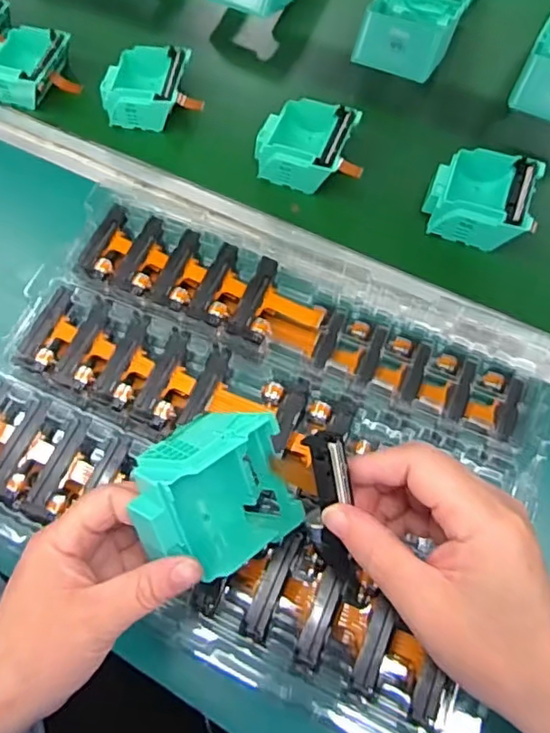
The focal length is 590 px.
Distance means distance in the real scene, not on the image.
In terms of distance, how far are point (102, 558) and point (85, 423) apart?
10.5cm

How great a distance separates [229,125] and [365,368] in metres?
0.299

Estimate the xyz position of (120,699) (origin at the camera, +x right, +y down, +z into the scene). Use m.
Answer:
(-0.139, 0.296, 0.540)

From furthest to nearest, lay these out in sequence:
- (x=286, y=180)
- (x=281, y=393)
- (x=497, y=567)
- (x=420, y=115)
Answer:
1. (x=420, y=115)
2. (x=286, y=180)
3. (x=281, y=393)
4. (x=497, y=567)

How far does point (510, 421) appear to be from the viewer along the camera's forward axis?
410 mm

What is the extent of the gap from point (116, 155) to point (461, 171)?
321 millimetres

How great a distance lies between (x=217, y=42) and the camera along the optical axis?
61.5 cm

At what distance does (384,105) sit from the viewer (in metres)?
0.580

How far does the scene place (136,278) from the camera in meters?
0.439

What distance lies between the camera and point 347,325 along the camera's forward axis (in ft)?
1.461

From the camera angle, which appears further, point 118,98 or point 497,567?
point 118,98

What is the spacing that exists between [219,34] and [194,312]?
37.9cm

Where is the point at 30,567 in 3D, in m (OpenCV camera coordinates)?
(-0.120, 0.097, 0.288)

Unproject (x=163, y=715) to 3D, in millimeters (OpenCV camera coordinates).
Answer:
(-102, 315, 551)

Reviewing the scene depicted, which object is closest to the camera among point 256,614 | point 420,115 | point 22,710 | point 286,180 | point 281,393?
point 22,710

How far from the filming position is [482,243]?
19.25 inches

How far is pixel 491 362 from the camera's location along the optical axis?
429mm

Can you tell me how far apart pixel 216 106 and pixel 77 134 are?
14.8 centimetres

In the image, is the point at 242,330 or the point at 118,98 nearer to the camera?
the point at 242,330

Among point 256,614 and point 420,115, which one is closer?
point 256,614

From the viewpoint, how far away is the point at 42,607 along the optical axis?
0.278 metres

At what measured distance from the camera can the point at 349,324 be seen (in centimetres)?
44.5

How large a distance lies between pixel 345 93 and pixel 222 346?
33.5cm
